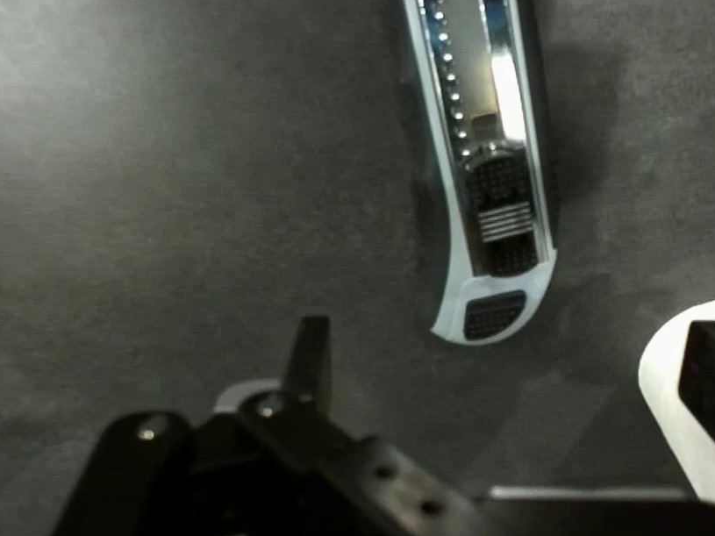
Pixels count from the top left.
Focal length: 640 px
**Question:** Tell me the distance between the camera and the spot at pixel x=685, y=291.
**Answer:** Approx. 20.5 cm.

**Question:** Straight-line distance, the spot at pixel x=167, y=112 to the spot at pixel x=195, y=460?
**Answer:** Approx. 11.4 cm.

**Question:** distance from camera to the spot at pixel x=118, y=309?
**Answer:** Approx. 21.7 cm.

**Question:** how far past the spot at pixel x=485, y=160 is the spot at pixel x=210, y=225, depth-wise
**Answer:** Approx. 3.5 cm.

